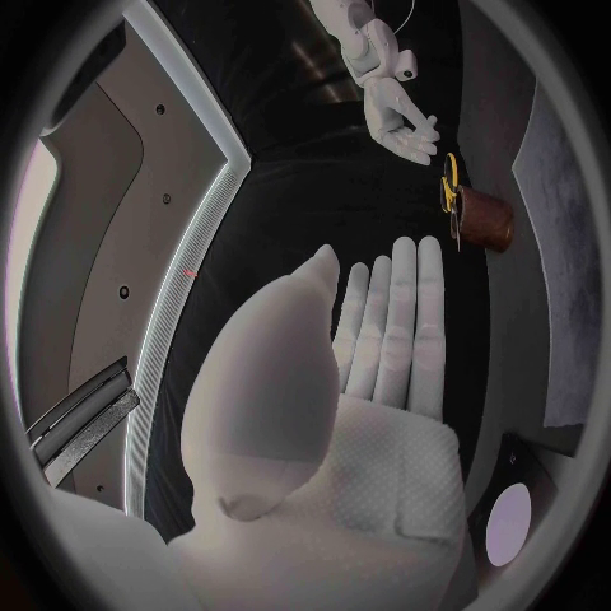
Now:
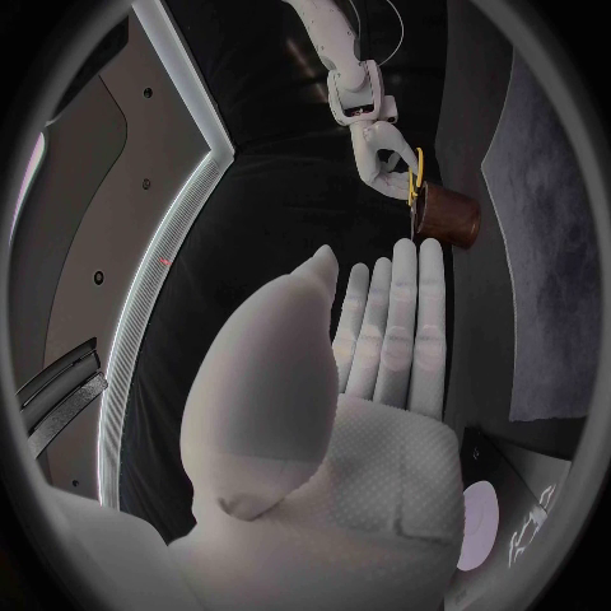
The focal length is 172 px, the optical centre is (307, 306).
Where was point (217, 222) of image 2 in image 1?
[239, 231]
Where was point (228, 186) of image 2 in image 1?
[248, 195]
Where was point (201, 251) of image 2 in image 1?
[225, 261]
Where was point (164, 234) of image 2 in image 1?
[187, 247]
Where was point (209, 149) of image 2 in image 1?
[226, 160]
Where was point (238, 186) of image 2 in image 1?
[258, 194]
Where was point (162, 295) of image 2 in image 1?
[187, 306]
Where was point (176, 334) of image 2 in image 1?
[203, 344]
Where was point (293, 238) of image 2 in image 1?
[318, 244]
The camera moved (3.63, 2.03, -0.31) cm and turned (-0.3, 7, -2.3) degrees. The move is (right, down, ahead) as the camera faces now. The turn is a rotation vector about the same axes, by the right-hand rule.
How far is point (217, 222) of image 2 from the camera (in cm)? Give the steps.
Match in image 1: (239, 231)
Lens distortion: too large to triangulate
Depth ≈ 112.8 cm
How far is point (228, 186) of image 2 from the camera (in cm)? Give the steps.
Match in image 1: (248, 195)
Lens distortion: too large to triangulate
Depth ≈ 123.8 cm
